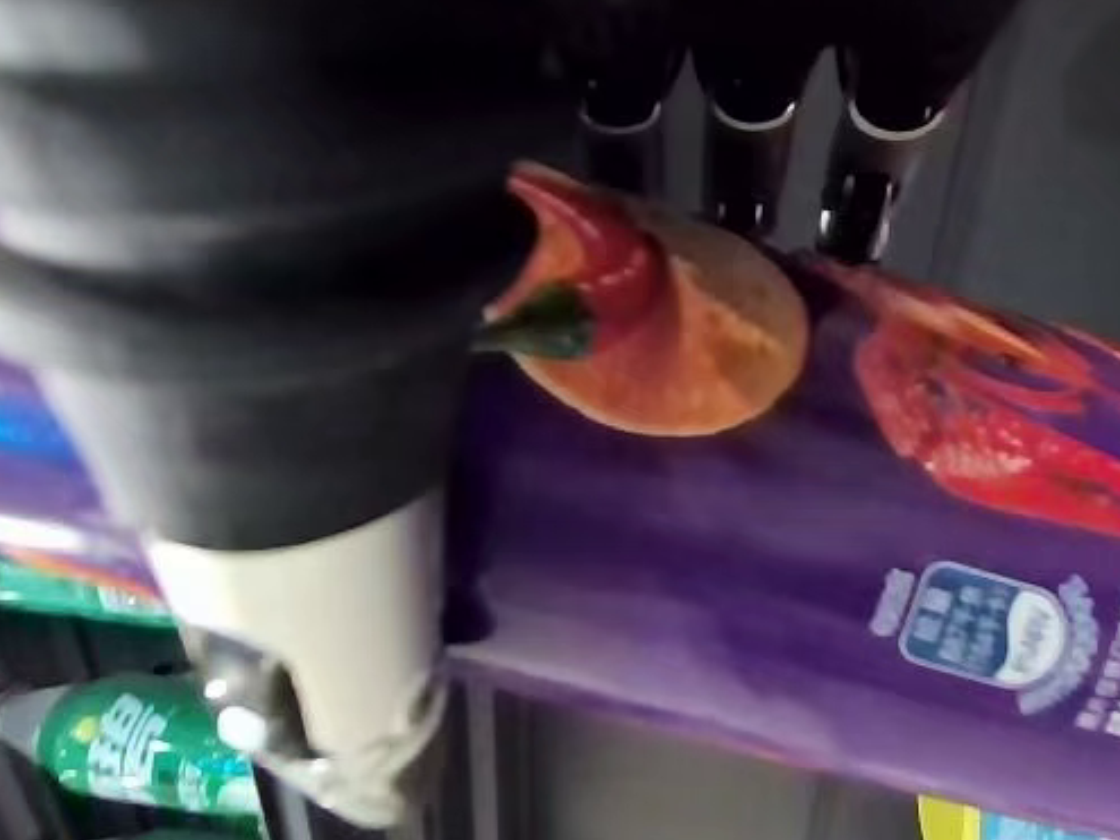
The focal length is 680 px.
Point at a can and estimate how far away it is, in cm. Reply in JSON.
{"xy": [860, 524], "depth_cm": 8.8}
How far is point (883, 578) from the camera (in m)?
0.09
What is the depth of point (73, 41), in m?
0.04
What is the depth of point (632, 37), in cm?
9.3
